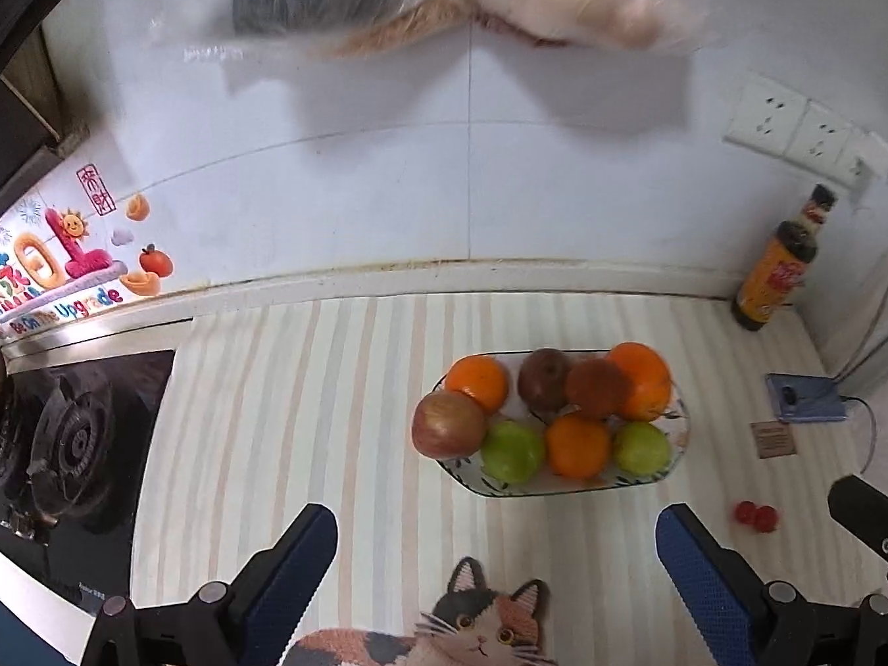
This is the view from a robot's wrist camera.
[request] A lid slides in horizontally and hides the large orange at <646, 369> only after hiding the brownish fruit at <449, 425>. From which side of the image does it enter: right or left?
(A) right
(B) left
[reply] (B) left
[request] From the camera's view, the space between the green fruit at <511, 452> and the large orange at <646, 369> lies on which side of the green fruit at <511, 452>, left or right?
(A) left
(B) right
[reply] (B) right
